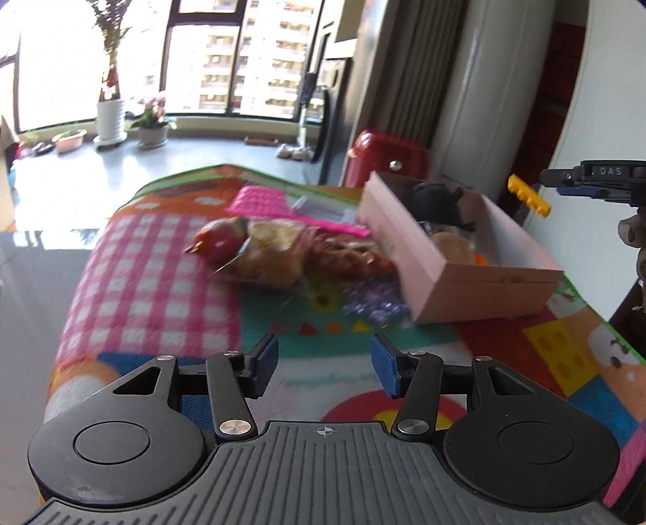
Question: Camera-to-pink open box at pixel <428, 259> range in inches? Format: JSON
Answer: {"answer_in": 9.1}

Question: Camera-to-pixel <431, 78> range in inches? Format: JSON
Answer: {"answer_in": 37.8}

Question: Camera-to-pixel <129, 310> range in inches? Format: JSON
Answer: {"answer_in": 7.5}

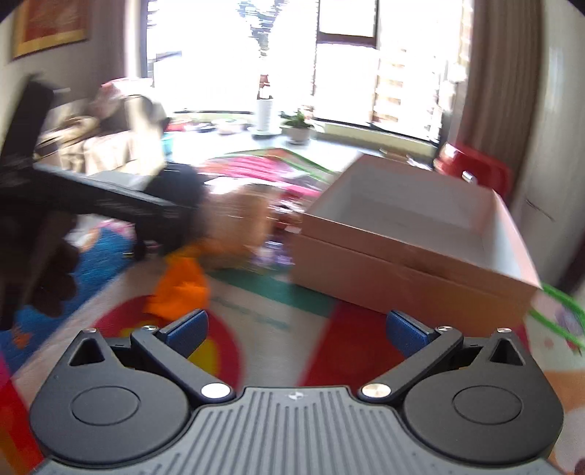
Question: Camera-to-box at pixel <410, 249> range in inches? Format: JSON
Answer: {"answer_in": 6.8}

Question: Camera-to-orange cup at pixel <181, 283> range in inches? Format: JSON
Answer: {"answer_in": 7.9}

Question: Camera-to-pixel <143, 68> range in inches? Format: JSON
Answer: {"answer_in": 58.8}

